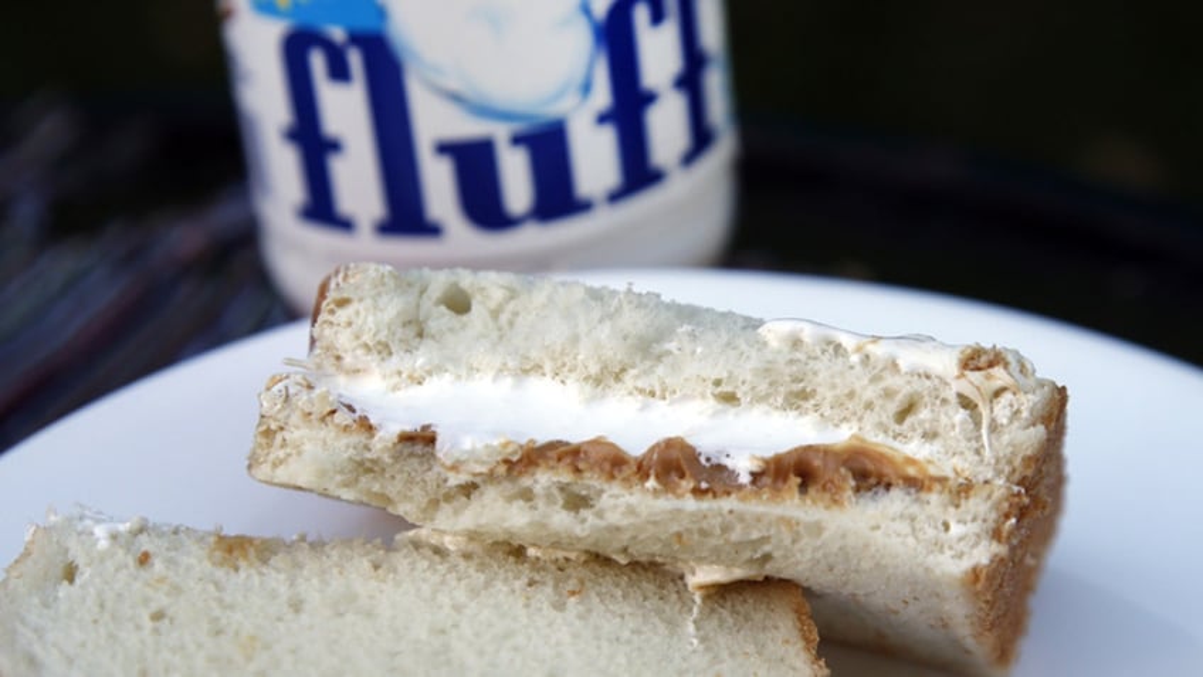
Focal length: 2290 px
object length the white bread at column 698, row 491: 11.1 centimeters
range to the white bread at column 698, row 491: 31.3 centimeters
